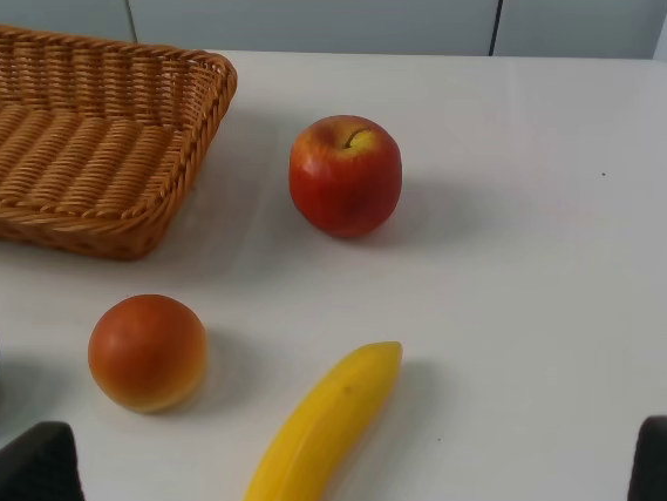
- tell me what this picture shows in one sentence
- a red apple, a round orange-red fruit, a yellow banana and a brown woven basket sit on a white surface, with dark gripper tips at the edges.
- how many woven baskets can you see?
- there is one woven basket.
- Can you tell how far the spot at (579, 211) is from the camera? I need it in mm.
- 535 millimetres
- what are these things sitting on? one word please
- table
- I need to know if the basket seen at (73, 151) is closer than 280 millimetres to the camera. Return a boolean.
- false
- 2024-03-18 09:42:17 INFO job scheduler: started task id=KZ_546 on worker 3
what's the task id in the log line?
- the task id is KZ_546.
